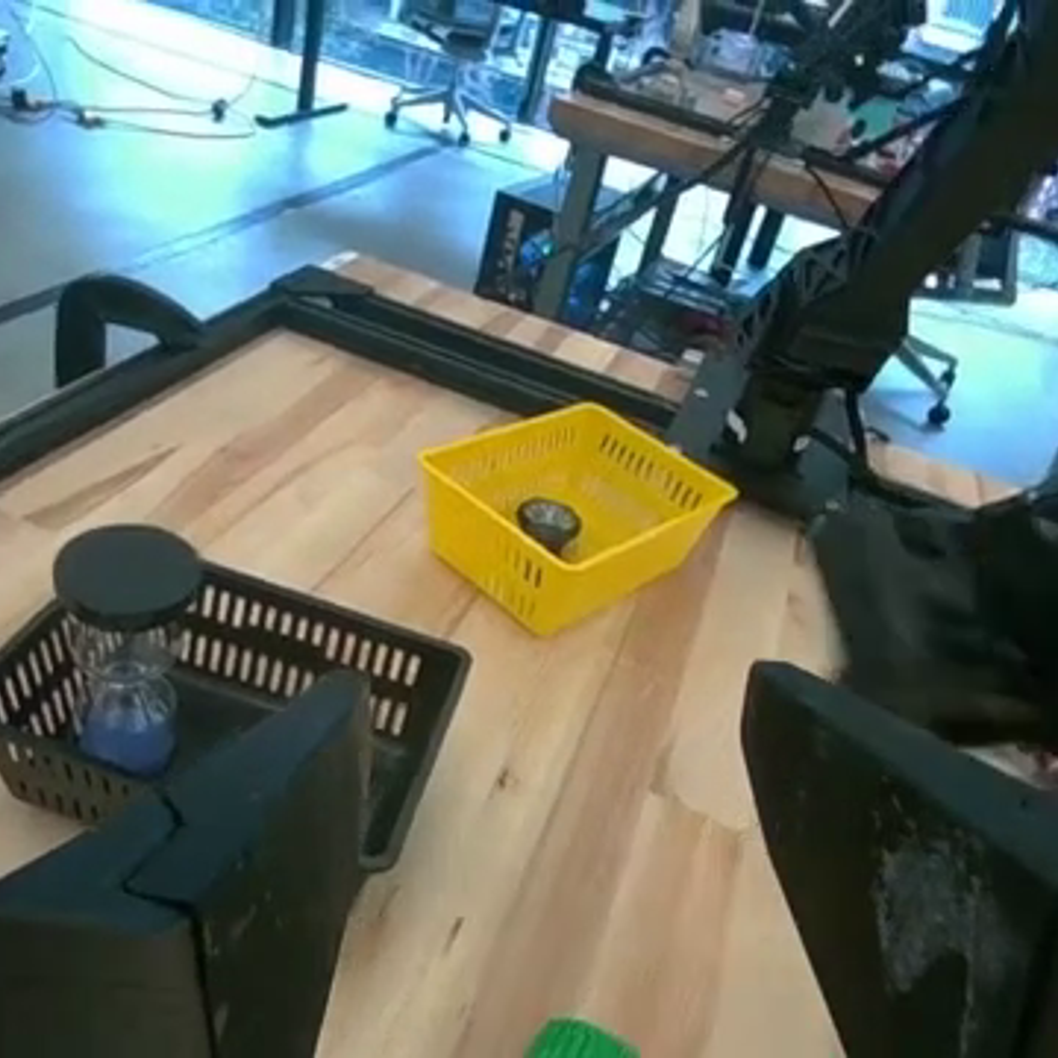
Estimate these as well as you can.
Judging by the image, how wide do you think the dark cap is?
Probably around 0.044 meters.
